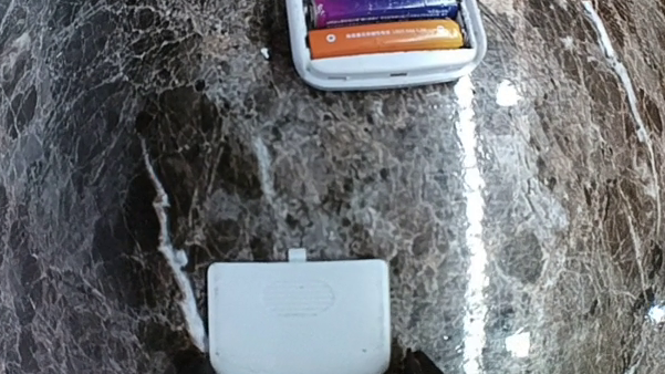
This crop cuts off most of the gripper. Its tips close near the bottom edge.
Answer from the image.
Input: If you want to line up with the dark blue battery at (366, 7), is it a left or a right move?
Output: The answer is right.
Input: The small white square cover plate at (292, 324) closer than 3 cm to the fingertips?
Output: Yes.
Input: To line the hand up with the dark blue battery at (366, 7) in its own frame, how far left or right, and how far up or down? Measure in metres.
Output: Go 0.015 m to the right and 0.089 m up.
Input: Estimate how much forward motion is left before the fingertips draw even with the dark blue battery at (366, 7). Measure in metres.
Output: Looks like 0.044 m.
